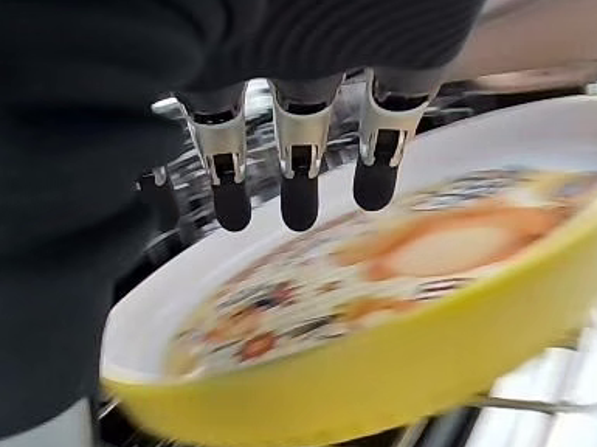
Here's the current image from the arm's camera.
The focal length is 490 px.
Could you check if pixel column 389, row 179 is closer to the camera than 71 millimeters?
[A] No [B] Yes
[A]
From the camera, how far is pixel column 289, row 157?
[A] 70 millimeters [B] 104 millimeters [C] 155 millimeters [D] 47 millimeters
[C]
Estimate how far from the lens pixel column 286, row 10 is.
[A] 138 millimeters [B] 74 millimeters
[B]
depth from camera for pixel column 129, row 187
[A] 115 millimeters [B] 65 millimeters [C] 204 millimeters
[B]
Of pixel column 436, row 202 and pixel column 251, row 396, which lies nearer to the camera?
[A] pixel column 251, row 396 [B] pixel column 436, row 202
[A]
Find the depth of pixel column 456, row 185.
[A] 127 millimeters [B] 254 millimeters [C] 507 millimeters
[B]
